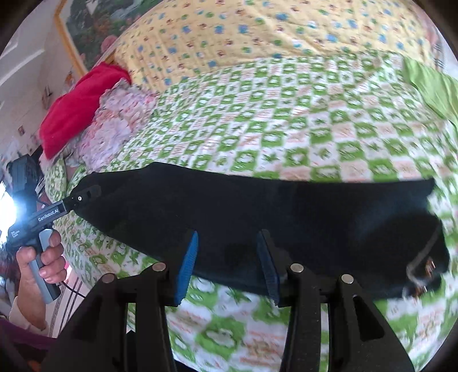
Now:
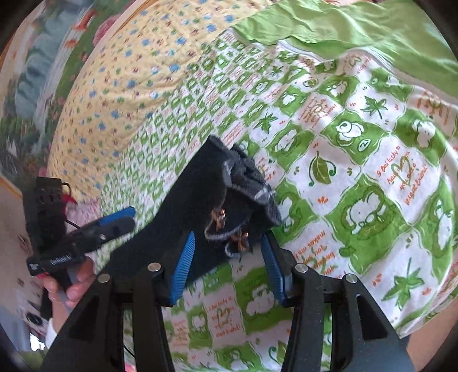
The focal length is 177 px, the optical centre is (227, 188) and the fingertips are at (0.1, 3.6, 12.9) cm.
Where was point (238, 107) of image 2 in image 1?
[407, 143]
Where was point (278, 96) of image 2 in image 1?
[442, 174]
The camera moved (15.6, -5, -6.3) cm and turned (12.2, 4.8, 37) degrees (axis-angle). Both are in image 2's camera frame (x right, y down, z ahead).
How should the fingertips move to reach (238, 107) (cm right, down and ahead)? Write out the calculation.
Same point in image 1: (407, 143)
Lens distortion: too large to triangulate
Depth by eye: about 26.1 cm
Right of the camera: about 1.7 cm
Down from the camera: about -13.0 cm
From the fingertips = (right, down, depth) - fingertips = (1.7, -13.0, 26.1) - (0.1, 3.6, 12.9) = (1.6, -16.6, 13.2) cm
Between the fingers? no
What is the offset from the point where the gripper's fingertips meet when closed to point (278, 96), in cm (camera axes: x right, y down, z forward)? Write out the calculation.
Same point in image 1: (442, 174)
Lens distortion: too large to triangulate
Depth by eye: about 19.3 cm
Right of the camera: about 6.3 cm
Down from the camera: about -11.6 cm
From the fingertips = (right, down, depth) - fingertips = (6.3, -11.6, 19.3) - (0.1, 3.6, 12.9) = (6.2, -15.2, 6.4) cm
Between the fingers? no
